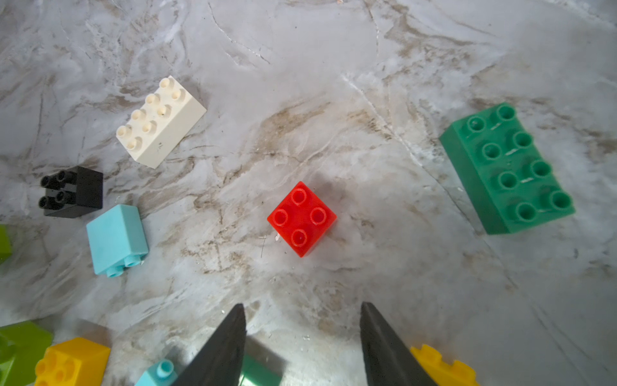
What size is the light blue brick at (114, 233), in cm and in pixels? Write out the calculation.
True size ~ 4.2 cm
Opposite edges: (108, 210), (123, 268)
Size in the image = sqrt((123 - 108)**2 + (268 - 210)**2) = 60 px
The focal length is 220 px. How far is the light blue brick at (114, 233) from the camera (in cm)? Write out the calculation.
Depth = focal length * true size / size in the image = 220 * 4.2 / 60 = 15.4 cm
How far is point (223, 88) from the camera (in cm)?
18.7
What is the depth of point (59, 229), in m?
0.189
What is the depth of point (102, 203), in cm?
18.6
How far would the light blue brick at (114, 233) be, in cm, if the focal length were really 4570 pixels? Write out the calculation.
Depth = focal length * true size / size in the image = 4570 * 4.2 / 60 = 319.9 cm
